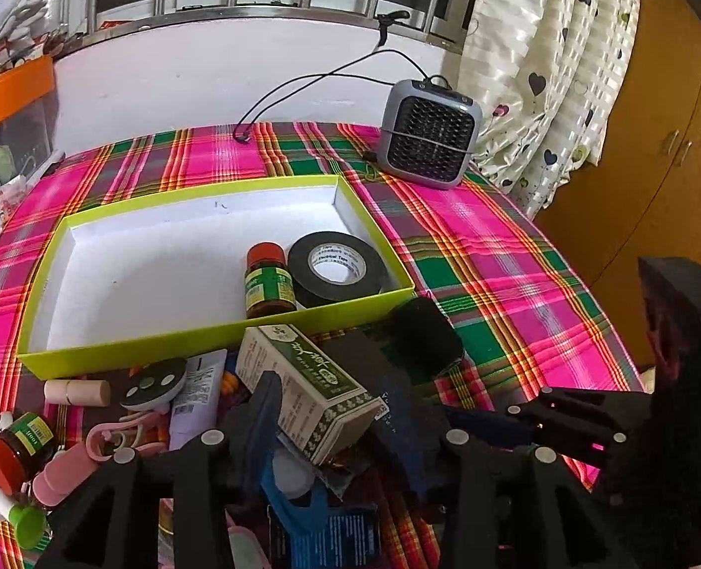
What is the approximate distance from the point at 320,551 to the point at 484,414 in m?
0.107

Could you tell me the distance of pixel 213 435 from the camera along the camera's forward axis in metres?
0.074

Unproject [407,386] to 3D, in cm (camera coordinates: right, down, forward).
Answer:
(2.1, 3.8, 10.7)

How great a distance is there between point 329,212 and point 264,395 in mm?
227

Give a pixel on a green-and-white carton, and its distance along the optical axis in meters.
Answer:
[309, 387], 0.124 meters

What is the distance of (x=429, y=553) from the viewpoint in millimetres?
117

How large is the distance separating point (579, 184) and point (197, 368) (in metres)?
1.155

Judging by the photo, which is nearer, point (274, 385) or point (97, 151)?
point (274, 385)

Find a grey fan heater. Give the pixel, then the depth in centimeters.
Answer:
(430, 135), 33.0 centimeters

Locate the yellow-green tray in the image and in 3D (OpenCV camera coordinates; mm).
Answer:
(219, 334), at (-73, 27, 157)

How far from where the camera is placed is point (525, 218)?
40.2cm

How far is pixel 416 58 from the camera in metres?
0.548

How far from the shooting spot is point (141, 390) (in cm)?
13.2

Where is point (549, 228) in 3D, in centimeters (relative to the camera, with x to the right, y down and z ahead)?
(73.1, -21.0, 93.8)

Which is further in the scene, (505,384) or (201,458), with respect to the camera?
(505,384)

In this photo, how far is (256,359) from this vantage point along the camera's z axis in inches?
5.66

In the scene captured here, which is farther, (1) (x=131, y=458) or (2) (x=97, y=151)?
(2) (x=97, y=151)

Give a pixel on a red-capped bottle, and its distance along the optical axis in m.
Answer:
(269,282), 0.180 m

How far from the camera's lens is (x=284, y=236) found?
0.259 meters

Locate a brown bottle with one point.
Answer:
[20, 446]

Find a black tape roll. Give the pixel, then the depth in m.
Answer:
(337, 266), 0.230 m

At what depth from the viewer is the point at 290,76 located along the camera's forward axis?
0.503 meters

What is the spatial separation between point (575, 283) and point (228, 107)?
66.3cm
